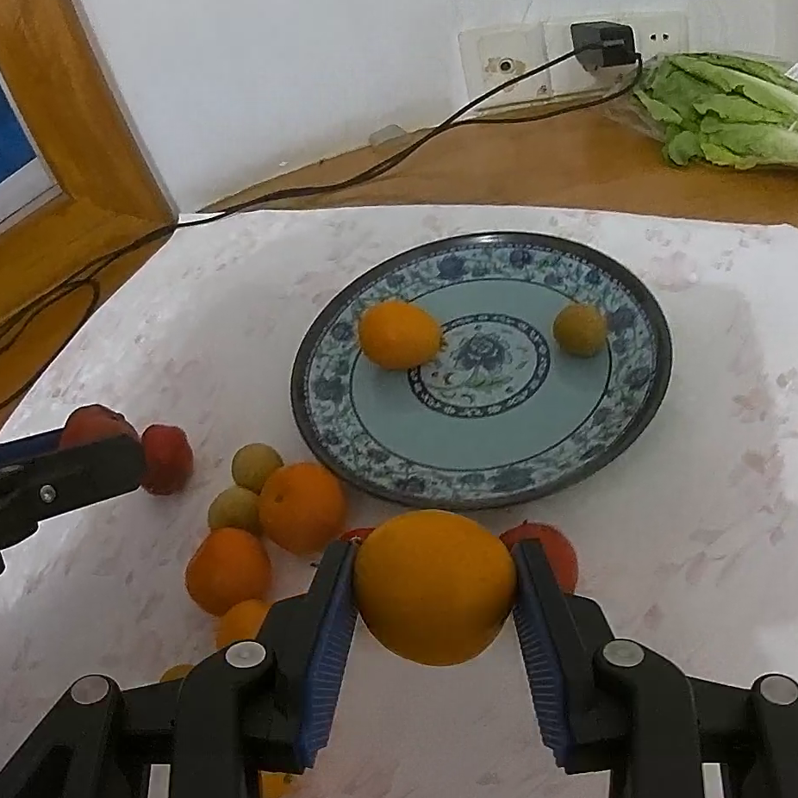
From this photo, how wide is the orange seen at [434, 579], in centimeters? 3 centimeters
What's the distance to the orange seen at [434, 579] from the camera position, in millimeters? 102 millimeters
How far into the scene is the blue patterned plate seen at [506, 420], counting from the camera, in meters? 0.23 meters
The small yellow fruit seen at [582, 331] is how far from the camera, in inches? 9 inches
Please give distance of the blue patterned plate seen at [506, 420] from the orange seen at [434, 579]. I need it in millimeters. 131 millimeters
